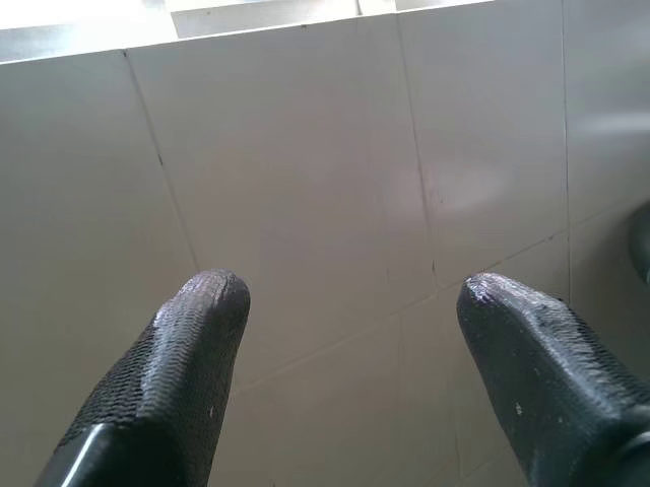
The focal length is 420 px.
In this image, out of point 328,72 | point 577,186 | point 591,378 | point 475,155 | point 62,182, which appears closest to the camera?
point 591,378

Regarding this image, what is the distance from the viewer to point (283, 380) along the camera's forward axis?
0.337 metres

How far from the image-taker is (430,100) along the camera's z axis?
1.119 ft

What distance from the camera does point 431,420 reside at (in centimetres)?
43.4

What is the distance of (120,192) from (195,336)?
0.213m

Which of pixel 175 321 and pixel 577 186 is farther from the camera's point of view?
pixel 577 186

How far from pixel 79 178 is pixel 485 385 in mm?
242

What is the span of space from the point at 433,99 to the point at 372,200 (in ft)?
0.324

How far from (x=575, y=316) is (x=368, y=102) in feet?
0.885

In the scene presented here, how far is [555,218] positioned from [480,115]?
0.165m

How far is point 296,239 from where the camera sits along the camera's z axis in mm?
313

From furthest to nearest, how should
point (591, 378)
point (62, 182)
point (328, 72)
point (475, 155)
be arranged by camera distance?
point (475, 155), point (328, 72), point (62, 182), point (591, 378)

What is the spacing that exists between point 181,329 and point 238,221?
22.3cm

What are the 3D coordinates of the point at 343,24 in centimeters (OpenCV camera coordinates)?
(1.1, -15.4, 29.0)

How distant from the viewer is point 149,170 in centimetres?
25.5

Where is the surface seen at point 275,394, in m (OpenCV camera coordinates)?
(-0.043, 0.123, 0.336)

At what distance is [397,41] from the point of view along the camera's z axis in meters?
0.314

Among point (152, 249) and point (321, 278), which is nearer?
point (152, 249)

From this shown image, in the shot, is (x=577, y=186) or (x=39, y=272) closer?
(x=39, y=272)

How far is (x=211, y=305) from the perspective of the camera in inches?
3.12

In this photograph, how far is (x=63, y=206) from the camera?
23.9cm

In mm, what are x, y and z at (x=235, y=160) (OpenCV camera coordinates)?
(-62, -55, 277)

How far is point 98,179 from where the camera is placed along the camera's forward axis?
0.797 ft
